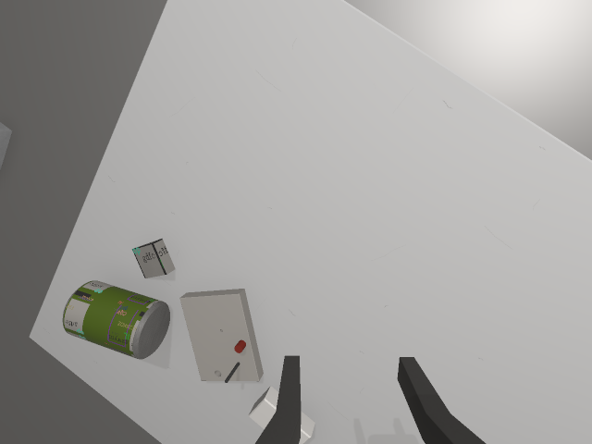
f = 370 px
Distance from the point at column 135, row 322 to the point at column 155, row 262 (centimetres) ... 7.7
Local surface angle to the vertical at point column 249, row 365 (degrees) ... 90
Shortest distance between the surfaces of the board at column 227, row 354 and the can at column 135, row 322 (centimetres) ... 2.3
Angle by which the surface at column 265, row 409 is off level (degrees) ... 1
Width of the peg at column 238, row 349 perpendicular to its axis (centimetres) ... 1.1
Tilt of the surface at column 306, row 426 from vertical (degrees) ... 1
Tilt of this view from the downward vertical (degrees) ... 20
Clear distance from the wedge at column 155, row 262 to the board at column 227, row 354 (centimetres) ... 3.5
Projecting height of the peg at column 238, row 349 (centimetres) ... 1.2
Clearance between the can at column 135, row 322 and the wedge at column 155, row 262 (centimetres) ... 2.1
